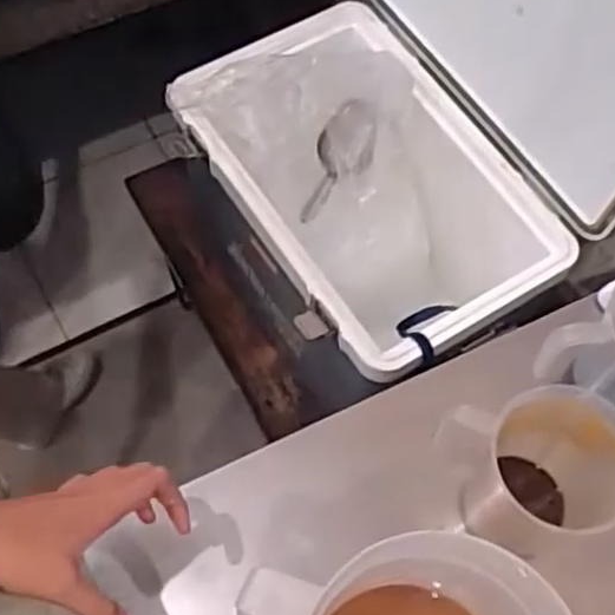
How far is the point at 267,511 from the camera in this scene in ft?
2.299

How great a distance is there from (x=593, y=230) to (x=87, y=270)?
3.596ft

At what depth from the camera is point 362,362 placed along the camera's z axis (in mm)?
885

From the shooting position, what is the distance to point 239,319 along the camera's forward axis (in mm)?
1237

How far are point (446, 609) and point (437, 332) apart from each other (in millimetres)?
405

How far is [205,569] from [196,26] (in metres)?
1.110

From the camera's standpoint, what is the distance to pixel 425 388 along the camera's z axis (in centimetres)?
73.4

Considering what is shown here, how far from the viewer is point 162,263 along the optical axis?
5.549 feet

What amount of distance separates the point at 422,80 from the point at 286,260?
31.6cm

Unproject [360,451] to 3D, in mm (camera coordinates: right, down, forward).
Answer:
(50, 136, 720)

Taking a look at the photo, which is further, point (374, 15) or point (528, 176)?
point (374, 15)

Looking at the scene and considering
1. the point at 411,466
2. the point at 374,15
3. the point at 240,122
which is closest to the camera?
the point at 411,466

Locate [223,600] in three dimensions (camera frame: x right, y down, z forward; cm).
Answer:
(-7.4, 26.0, 67.3)

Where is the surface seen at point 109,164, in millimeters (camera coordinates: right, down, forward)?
(-427, -302, 1720)

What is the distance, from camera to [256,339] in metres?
1.227

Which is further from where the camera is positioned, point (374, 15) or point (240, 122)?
point (374, 15)

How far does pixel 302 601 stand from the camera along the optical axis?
418mm

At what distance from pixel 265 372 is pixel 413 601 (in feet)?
2.296

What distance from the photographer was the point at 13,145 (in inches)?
57.17

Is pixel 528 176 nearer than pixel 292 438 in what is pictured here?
No

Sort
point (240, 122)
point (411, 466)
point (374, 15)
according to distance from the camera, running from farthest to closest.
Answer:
point (374, 15)
point (240, 122)
point (411, 466)

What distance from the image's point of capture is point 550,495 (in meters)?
0.666
